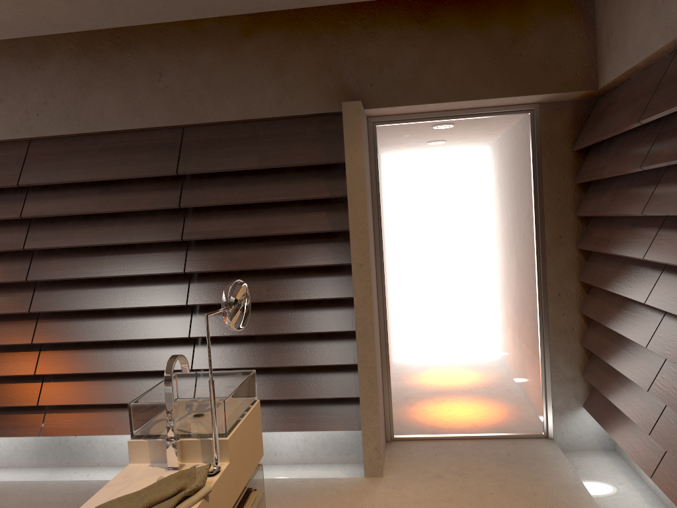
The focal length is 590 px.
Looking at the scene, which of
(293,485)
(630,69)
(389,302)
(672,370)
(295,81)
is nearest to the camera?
(672,370)

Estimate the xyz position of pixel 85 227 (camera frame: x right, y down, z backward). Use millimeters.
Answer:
(-1508, -160, -3497)

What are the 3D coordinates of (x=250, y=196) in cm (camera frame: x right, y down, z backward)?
(-50, -33, -333)

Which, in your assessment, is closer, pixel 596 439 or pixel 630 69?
pixel 630 69

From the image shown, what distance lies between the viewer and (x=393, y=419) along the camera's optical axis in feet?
12.0

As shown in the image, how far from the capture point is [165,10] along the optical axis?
2.97 m

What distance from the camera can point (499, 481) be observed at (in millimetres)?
3019

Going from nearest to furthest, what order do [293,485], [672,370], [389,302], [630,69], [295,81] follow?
[672,370] → [630,69] → [293,485] → [295,81] → [389,302]

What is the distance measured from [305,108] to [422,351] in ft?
5.31

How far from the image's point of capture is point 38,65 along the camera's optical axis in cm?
349

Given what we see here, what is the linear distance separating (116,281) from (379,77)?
1.95 meters

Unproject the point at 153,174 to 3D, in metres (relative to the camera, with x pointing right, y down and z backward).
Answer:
(-1.07, -0.46, -3.37)

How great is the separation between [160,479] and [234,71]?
2338 millimetres

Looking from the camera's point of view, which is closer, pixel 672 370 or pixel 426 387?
pixel 672 370

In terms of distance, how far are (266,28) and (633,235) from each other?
222cm

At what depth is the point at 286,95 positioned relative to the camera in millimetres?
3333

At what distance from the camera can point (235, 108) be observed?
3371mm

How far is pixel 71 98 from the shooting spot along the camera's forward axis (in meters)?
3.48

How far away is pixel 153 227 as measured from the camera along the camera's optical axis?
3.43m

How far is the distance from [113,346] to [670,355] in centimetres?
294

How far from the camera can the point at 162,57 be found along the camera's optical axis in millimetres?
3401

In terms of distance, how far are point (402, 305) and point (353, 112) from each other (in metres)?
1.24

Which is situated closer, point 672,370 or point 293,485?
point 672,370
